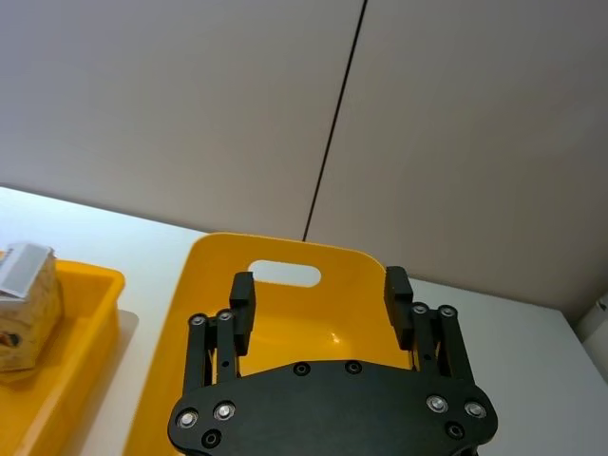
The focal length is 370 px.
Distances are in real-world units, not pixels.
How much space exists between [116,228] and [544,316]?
25.87 inches

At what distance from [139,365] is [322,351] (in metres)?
0.198

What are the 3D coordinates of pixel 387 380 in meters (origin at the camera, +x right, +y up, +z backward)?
(0.025, -0.047, -0.114)

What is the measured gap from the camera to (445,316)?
0.491ft

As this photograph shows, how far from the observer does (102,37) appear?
0.409 metres

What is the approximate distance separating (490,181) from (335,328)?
0.268 metres

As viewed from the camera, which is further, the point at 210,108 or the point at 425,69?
the point at 210,108

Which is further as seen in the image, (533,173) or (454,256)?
(454,256)

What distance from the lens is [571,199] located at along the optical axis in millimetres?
465

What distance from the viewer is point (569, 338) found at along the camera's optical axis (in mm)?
559

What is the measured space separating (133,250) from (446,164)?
0.420 m

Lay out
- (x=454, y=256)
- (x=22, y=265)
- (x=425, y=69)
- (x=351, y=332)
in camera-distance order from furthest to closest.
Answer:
(x=454, y=256)
(x=351, y=332)
(x=425, y=69)
(x=22, y=265)

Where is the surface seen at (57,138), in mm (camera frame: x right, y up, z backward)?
(-329, 118, -490)

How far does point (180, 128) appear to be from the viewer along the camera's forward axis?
1.542 feet

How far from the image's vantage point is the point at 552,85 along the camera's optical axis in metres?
0.380

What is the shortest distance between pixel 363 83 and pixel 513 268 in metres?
0.358

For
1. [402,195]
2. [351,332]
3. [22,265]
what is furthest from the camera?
[402,195]

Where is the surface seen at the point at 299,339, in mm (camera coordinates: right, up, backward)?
(-7, -133, -442)

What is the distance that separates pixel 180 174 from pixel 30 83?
0.200 meters

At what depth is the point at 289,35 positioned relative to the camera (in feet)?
1.283

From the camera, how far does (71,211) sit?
1.717ft

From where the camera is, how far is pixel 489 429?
0.100 metres

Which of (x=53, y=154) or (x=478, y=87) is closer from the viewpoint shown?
(x=478, y=87)
